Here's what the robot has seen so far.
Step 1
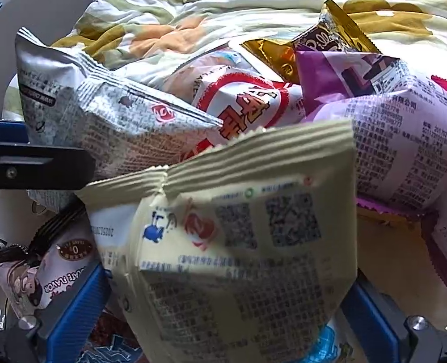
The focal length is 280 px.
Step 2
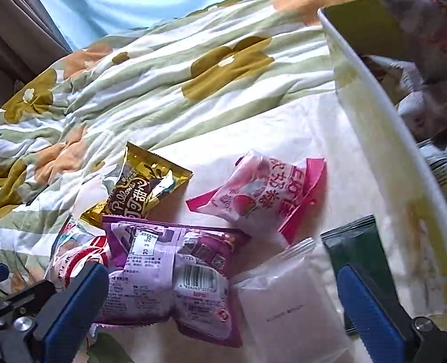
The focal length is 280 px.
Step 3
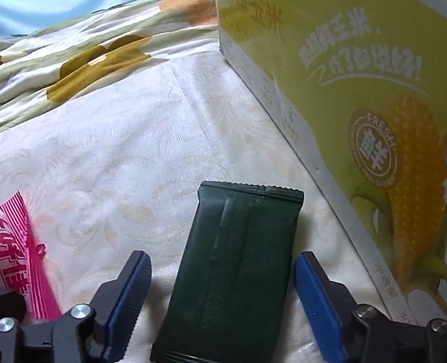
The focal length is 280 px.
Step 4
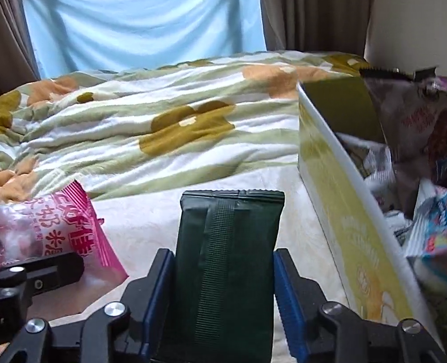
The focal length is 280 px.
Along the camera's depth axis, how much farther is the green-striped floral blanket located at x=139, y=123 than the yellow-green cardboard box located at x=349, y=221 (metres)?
0.605 meters.
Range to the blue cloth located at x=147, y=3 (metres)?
1.148 meters.
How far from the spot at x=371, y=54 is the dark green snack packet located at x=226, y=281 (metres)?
1.484 meters.
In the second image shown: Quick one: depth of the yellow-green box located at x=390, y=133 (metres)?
0.153 meters.
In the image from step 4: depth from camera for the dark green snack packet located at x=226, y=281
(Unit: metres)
0.111 meters.
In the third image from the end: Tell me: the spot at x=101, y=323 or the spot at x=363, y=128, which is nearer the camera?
The spot at x=101, y=323.
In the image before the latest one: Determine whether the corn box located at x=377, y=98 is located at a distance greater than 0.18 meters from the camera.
No.
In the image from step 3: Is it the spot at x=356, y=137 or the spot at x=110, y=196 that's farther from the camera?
The spot at x=110, y=196.
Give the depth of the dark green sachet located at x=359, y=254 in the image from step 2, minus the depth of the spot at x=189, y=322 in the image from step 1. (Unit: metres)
0.127 meters.
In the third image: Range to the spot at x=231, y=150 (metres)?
0.170 meters.
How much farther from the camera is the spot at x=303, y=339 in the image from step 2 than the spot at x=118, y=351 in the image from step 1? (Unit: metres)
0.066 meters.
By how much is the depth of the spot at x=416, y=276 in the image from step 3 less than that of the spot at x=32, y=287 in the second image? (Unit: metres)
0.074 meters.
